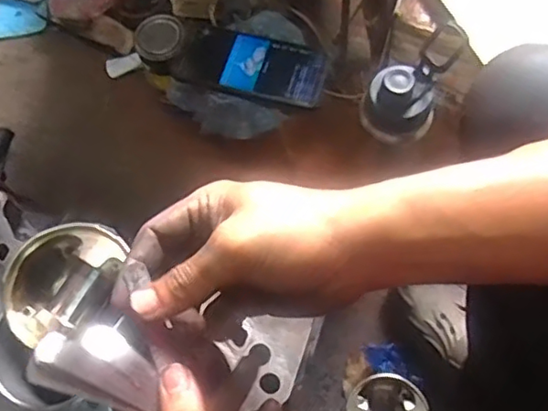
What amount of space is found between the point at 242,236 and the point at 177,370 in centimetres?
7.6

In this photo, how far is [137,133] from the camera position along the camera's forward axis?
898 millimetres

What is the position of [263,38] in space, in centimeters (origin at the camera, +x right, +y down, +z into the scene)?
(-1.3, -19.2, 69.5)

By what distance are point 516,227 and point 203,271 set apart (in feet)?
0.531

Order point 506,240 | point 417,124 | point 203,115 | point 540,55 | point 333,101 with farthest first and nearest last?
point 333,101 > point 203,115 > point 417,124 > point 540,55 > point 506,240

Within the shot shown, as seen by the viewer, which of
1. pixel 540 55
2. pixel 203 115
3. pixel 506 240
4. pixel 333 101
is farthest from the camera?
pixel 333 101

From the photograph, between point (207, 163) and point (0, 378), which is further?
point (207, 163)

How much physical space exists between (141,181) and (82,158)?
9.9cm

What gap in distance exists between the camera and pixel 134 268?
0.307m

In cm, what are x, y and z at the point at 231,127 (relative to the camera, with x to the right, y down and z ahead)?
(-5.0, -9.1, 70.1)

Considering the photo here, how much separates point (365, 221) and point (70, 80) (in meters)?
0.763

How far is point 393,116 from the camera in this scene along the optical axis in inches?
23.72

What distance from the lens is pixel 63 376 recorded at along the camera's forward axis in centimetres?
27.0

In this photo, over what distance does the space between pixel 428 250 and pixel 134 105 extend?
0.689 meters

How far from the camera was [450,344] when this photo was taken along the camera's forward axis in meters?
0.683

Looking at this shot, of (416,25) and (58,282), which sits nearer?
(58,282)

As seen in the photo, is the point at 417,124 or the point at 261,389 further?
the point at 417,124

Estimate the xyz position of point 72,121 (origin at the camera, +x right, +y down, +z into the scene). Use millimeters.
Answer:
(-309, -129, 908)

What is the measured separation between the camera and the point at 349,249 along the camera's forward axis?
30.0cm

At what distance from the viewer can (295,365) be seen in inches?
17.43

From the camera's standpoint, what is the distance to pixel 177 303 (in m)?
0.294

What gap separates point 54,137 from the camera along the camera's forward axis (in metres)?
0.897

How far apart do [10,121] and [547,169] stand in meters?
0.816
